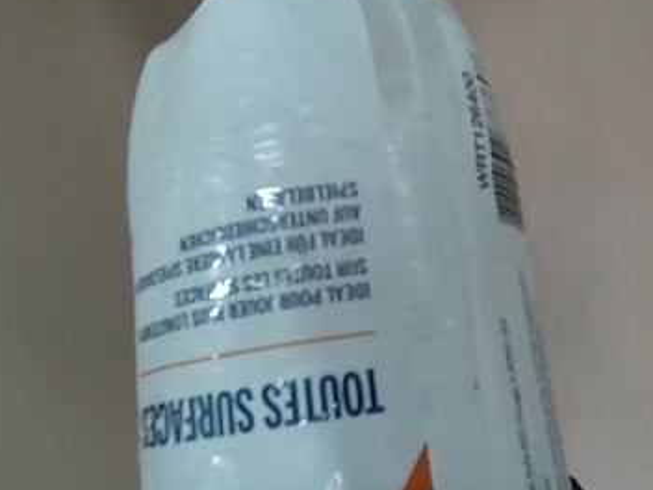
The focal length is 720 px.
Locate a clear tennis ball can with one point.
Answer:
(334,373)

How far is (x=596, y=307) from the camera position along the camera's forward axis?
27.4 cm

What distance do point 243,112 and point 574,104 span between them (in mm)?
149

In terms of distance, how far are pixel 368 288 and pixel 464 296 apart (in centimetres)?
1.5

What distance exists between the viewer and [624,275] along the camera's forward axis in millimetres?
265

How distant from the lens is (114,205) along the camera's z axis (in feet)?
0.889

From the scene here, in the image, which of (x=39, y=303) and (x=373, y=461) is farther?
(x=39, y=303)

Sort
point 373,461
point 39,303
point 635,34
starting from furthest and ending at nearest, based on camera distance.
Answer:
point 39,303 → point 635,34 → point 373,461

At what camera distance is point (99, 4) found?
0.754ft

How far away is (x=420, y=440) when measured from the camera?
103 mm

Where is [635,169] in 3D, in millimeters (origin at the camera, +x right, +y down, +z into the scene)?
(108, -26, 239)

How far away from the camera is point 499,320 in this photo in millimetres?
111

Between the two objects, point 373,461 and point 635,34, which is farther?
point 635,34

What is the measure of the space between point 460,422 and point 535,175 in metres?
0.158

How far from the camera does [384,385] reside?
4.12 inches

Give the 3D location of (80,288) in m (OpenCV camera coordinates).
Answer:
(-0.093, 0.017, 0.295)

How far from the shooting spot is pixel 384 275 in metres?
0.108

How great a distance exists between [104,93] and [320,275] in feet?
0.538
